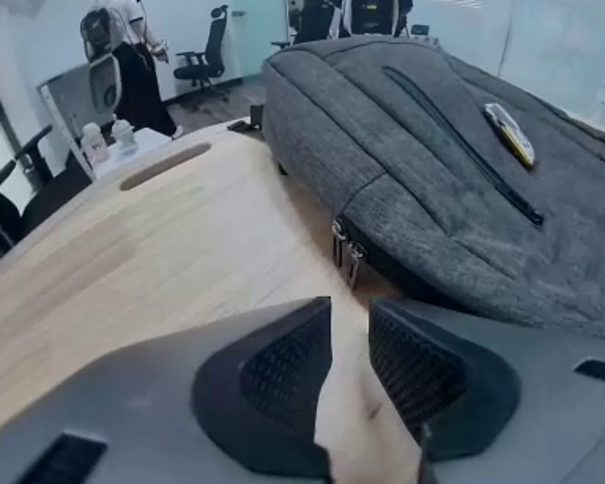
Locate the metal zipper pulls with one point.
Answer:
(347, 249)

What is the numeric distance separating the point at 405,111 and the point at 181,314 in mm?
194

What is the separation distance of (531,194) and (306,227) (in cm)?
16.7

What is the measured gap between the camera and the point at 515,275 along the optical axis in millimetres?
88

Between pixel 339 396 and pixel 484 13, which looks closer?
pixel 339 396

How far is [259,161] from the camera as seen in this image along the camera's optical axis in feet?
0.819

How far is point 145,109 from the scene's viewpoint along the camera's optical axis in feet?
5.813

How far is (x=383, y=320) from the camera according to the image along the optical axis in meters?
0.095

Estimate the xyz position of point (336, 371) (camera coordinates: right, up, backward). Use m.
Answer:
(0.015, -0.067, -0.120)

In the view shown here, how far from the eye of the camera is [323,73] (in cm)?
14.4

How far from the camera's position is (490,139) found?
13.1cm

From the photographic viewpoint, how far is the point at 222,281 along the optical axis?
16.2 cm

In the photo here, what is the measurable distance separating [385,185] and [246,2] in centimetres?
377.0

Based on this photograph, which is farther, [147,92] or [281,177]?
[147,92]

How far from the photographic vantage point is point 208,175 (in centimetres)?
24.3

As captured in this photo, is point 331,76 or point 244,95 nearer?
point 331,76

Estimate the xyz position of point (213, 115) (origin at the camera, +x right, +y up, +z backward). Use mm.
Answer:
(-993, 1274, -2268)

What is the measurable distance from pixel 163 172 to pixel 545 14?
7.629 feet
